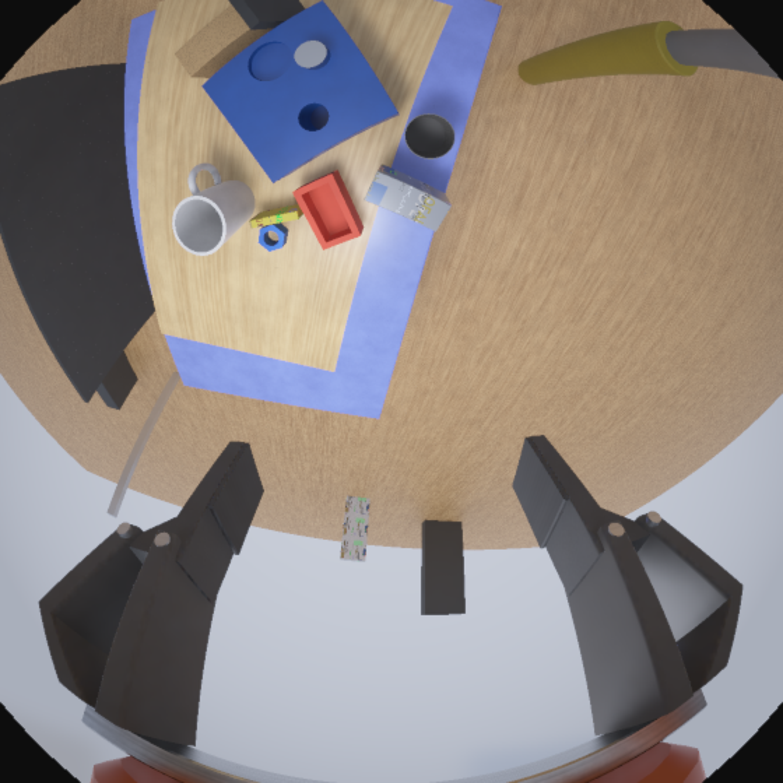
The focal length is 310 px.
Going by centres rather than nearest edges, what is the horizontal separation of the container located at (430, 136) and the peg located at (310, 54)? approx. 15 centimetres
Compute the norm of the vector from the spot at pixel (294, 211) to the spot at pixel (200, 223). approx. 14 centimetres
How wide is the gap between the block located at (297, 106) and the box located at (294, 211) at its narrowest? approx. 5 centimetres
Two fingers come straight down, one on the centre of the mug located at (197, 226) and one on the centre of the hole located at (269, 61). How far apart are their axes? approx. 21 centimetres
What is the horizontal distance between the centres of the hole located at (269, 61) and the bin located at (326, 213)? approx. 21 centimetres
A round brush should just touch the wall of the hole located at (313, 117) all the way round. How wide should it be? approx. 3 centimetres
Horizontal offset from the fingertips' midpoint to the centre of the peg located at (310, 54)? approx. 21 centimetres
